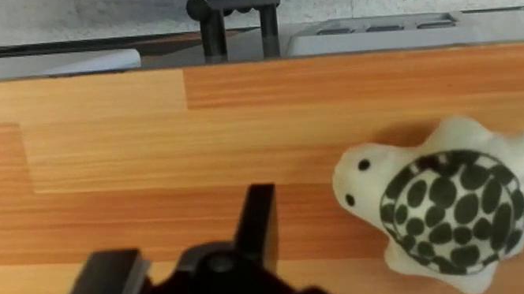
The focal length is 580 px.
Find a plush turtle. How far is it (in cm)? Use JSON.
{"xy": [458, 212], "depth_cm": 17.9}
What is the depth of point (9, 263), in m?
0.244
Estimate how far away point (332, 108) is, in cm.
21.0
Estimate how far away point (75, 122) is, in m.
0.224
